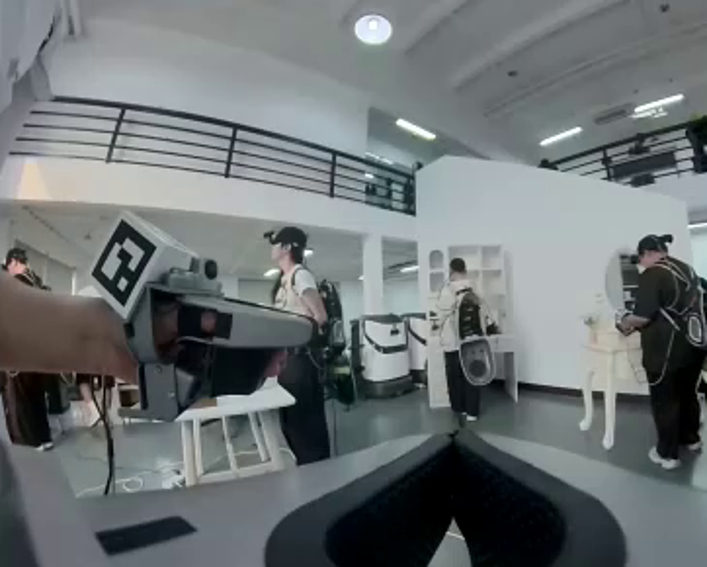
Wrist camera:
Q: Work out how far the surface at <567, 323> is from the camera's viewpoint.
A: About 8.3 feet
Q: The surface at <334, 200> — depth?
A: About 13.9 feet
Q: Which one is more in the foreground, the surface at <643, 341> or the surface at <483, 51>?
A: The surface at <643, 341>
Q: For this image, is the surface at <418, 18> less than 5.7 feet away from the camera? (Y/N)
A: N
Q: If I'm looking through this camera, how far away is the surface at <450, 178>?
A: About 13.3 feet
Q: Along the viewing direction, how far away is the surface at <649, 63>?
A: About 8.9 feet
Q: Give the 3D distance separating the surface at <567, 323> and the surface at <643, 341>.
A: About 4.7 feet
